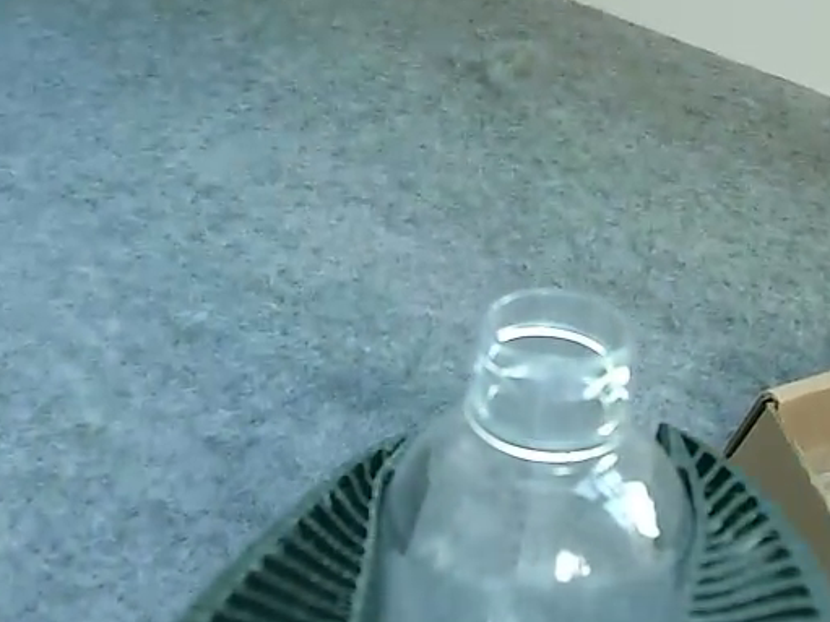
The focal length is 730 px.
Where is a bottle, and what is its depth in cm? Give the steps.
Position in the image: (536, 518)
Edge pixels: (385, 492), (684, 492)
Span in the image = 684 - 385 = 299 px
Physical span ≈ 4.3 cm
Depth = focal length · physical span / span in the image = 730 · 4.3 / 299 = 10.5 cm
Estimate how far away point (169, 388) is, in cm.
24.7
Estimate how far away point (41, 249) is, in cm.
27.8
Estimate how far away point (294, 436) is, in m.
0.241
